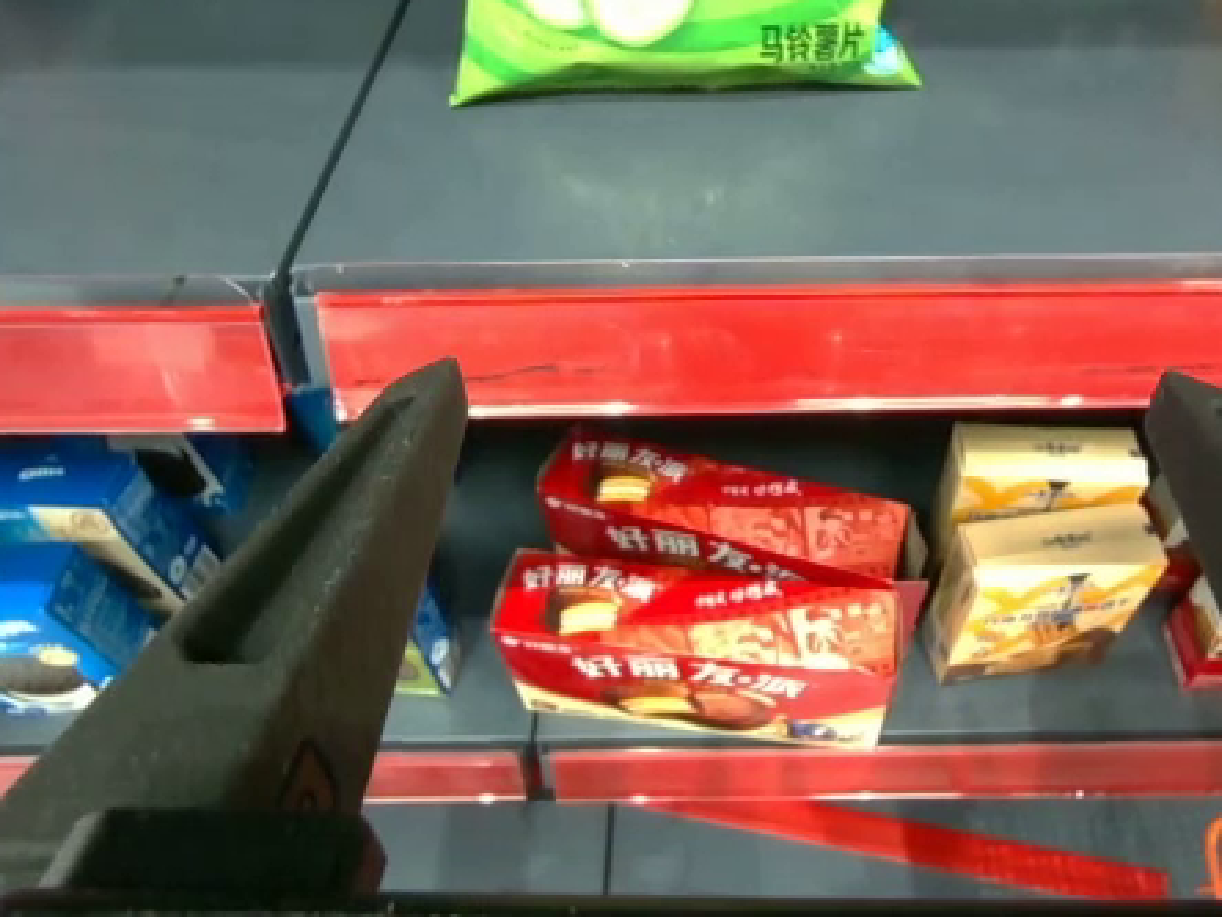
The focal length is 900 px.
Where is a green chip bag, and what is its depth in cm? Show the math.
Location: (609, 6)
Edge pixels: (466, 15), (881, 0)
Size in the image = sqrt((881 - 466)^2 + (15 - 0)^2) = 415 px
Actual size ≈ 14.7 cm
Distance = focal length * actual size / size in the image = 900 * 14.7 / 415 = 31.9 cm
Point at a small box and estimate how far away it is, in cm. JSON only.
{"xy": [17, 615], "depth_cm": 52.0}
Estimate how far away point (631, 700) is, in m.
0.551
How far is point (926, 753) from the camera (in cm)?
59.0
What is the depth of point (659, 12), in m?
0.308
